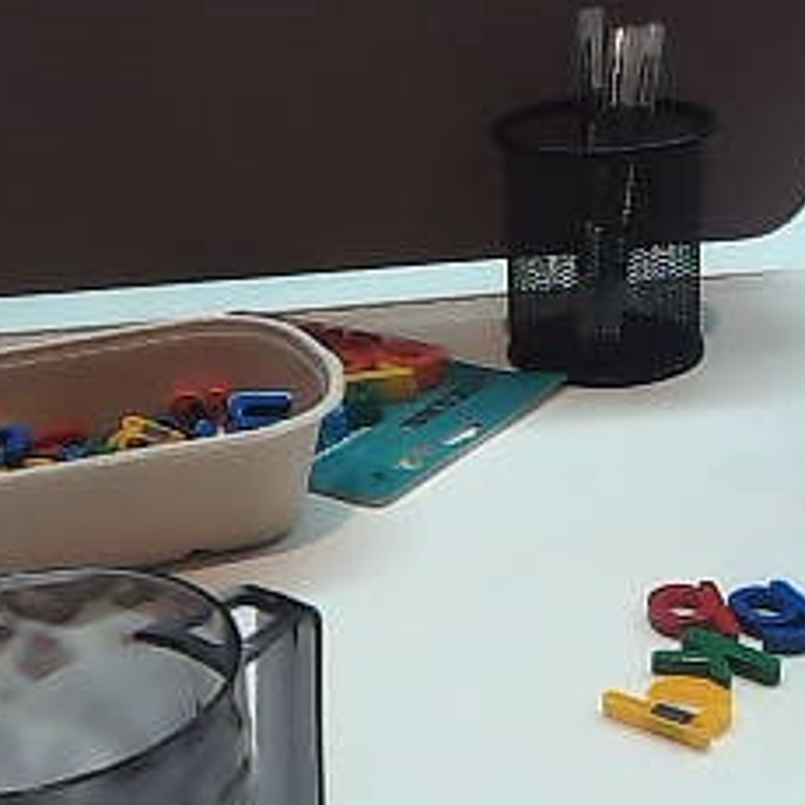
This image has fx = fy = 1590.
Operator: The dark holder less wide than 1.4 inches? True or false?
Robot: False
Operator: how far away is the dark holder from the camera in this shot
Robot: 25 inches
Operator: Roughly how long would you say the dark holder is?
Robot: 4 inches
